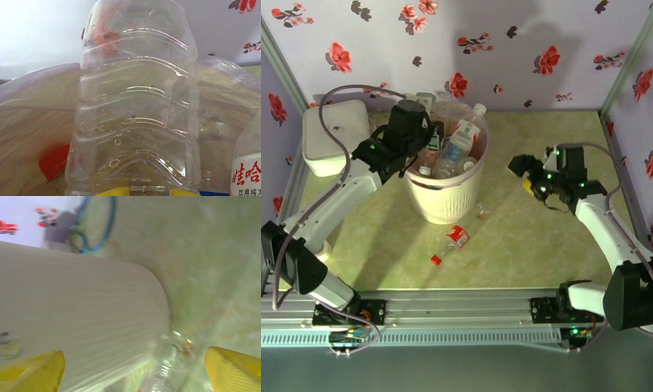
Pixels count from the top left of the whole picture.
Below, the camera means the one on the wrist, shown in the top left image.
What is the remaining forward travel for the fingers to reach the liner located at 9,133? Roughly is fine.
2 in.
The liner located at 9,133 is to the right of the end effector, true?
Nope.
